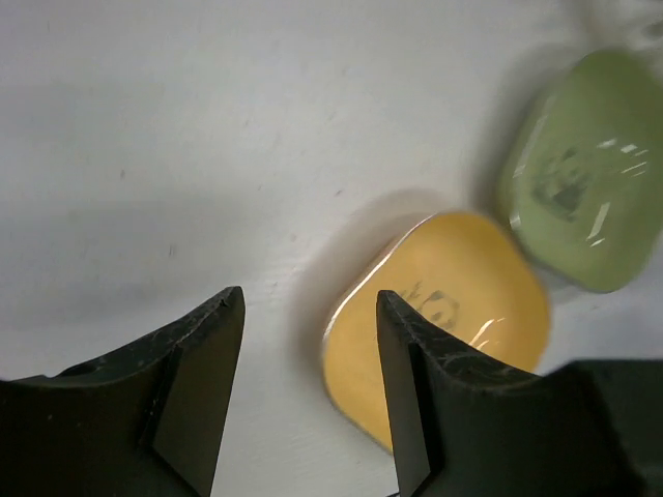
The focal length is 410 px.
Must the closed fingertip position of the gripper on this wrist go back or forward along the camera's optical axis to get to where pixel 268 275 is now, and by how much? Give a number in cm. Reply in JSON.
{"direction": "forward", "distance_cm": 8.9}

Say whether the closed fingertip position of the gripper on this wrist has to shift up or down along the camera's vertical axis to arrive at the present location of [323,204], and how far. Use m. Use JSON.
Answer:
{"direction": "up", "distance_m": 0.045}

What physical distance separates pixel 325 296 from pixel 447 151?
123 mm

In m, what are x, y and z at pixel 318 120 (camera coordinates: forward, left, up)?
(0.233, 0.003, 0.076)

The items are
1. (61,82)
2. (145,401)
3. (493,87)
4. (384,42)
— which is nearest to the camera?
(145,401)

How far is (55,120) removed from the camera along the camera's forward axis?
0.19m

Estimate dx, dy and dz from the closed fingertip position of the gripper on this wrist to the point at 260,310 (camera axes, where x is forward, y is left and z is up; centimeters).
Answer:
(9.1, 3.2, -1.7)

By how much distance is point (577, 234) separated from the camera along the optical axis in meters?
0.31

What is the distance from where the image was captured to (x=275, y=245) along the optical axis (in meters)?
0.24

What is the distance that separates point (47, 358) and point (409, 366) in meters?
0.20

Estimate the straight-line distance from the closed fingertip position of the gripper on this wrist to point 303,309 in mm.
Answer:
102

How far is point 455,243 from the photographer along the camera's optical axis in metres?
0.27

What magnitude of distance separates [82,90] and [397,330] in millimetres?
188

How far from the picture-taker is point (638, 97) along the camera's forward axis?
0.28m

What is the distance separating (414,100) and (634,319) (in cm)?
28.7

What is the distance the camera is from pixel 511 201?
25.7cm

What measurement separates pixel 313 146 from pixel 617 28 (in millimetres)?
214

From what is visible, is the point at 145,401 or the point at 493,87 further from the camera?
the point at 493,87

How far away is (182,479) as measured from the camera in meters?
0.09

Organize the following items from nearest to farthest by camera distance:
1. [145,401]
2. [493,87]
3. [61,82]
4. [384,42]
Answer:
[145,401]
[61,82]
[384,42]
[493,87]

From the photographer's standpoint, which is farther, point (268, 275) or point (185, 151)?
point (268, 275)

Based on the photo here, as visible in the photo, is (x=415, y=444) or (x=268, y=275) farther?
(x=268, y=275)

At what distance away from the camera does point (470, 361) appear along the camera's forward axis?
0.08 m

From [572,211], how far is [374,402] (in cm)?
20.8

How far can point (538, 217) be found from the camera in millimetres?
297

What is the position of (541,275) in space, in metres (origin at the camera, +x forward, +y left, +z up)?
(0.310, -0.167, -0.018)

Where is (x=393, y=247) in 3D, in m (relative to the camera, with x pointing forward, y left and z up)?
(0.256, -0.044, 0.003)
